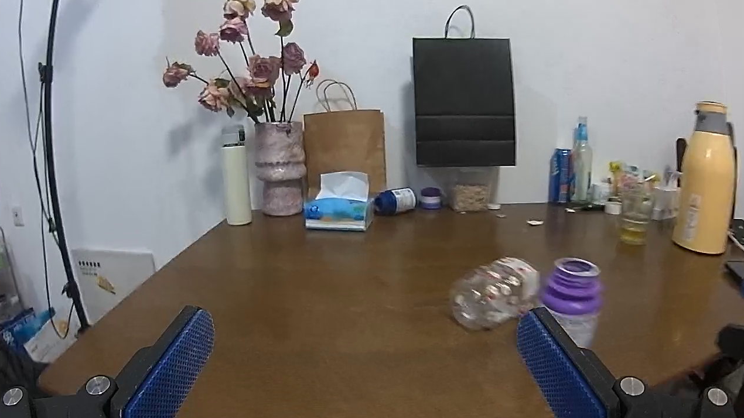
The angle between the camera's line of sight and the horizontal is 13 deg.
